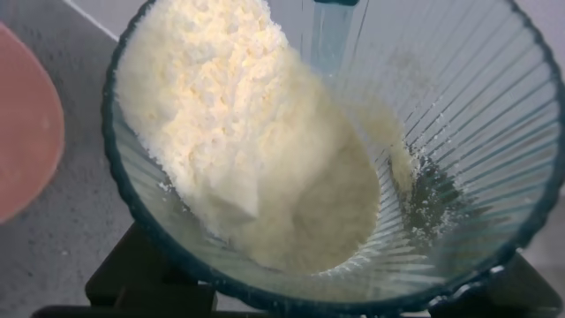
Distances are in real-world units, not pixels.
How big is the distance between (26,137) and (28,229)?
0.271 ft

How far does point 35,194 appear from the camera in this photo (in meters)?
0.173

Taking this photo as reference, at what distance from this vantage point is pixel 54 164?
185mm

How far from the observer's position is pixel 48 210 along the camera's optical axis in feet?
0.789

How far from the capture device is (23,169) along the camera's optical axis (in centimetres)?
18.4

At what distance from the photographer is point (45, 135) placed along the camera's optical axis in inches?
7.53

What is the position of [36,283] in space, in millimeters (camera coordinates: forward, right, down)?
(224, -193, 96)

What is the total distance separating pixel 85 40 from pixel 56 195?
0.168 m

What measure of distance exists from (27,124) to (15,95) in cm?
2.1

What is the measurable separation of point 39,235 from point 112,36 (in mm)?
229

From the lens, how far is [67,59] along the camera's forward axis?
281 millimetres

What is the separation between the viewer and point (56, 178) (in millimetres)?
251

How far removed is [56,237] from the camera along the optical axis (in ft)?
0.796

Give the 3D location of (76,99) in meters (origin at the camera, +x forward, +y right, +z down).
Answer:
(0.280, -0.201, -0.062)

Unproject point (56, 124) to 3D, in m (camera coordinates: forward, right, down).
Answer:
(0.192, -0.152, -0.026)

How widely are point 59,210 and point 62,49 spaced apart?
0.515ft

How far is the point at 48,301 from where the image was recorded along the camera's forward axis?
229mm
